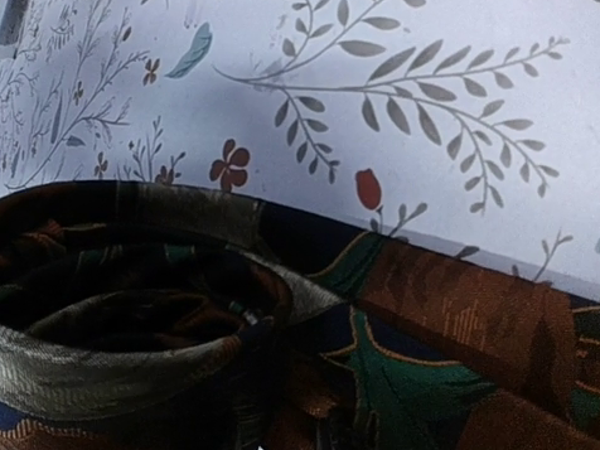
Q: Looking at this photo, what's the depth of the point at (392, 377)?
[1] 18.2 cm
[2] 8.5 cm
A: 2
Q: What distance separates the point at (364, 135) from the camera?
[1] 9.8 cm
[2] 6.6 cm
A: 1
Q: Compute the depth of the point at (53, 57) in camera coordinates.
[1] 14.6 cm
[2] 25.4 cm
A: 2
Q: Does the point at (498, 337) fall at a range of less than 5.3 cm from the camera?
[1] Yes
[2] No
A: 2
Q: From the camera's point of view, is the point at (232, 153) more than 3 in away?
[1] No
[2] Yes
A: 2
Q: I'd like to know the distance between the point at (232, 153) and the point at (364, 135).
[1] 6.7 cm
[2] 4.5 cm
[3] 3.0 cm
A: 2
